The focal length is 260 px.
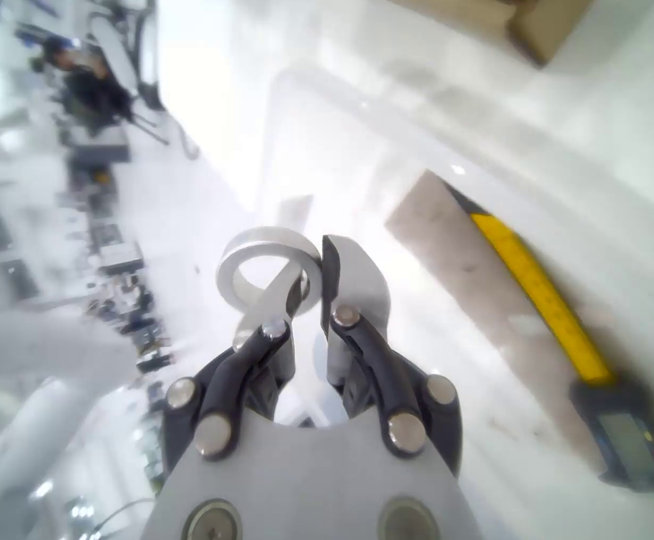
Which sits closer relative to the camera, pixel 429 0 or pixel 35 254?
pixel 429 0

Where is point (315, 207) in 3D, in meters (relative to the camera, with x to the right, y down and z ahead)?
(-0.013, -0.066, 0.272)

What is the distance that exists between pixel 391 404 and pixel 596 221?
0.143 meters

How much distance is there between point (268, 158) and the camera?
30.9cm

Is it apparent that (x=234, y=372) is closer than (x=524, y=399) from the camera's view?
Yes

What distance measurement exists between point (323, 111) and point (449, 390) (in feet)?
0.776

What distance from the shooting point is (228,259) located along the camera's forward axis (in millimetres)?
119

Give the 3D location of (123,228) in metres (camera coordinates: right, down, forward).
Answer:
(-2.907, -0.583, 3.461)

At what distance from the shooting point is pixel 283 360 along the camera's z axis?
0.089m

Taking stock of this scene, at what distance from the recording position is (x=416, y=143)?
0.175 metres

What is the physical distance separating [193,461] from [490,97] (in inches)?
7.90

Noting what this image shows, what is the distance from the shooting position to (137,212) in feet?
11.320

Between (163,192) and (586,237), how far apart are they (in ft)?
11.781

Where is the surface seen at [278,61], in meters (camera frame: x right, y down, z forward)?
(-0.049, -0.212, 0.245)

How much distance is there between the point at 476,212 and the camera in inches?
5.99

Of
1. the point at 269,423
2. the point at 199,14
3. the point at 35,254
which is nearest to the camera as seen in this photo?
the point at 269,423

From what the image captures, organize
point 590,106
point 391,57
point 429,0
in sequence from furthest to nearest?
point 391,57 → point 590,106 → point 429,0

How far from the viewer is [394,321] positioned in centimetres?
23.8

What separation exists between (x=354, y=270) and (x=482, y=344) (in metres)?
0.136

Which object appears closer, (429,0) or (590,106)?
(429,0)

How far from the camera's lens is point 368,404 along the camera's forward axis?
0.243 ft

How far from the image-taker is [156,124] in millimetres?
2545

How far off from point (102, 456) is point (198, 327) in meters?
1.525
